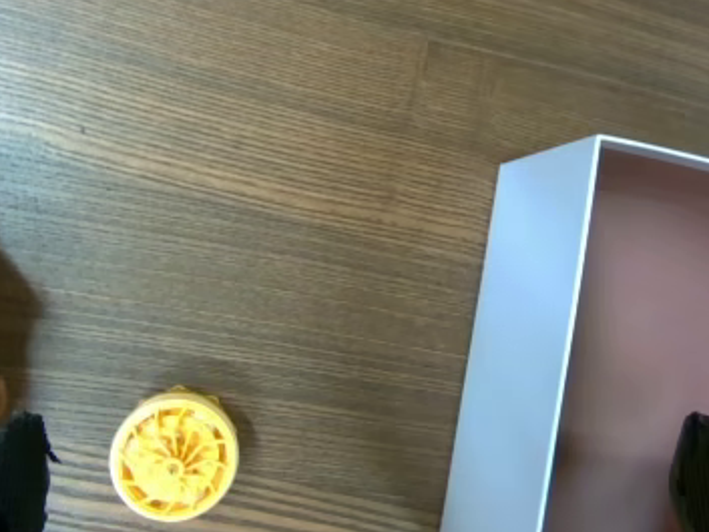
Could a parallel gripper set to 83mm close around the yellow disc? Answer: yes
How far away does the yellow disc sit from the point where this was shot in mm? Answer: ~266mm
